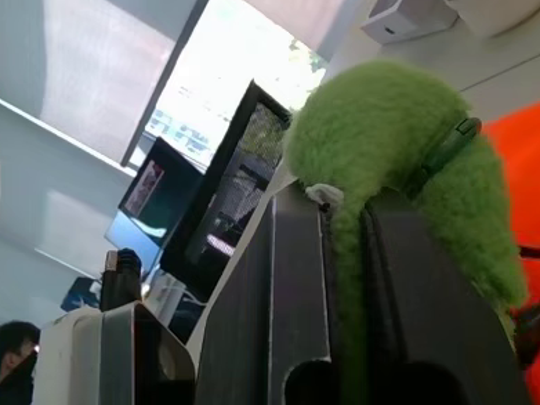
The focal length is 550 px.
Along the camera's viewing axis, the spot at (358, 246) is 0.078 meters out.
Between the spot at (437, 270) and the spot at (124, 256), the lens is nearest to the spot at (437, 270).
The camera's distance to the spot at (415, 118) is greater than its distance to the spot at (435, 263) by 0.032 meters.
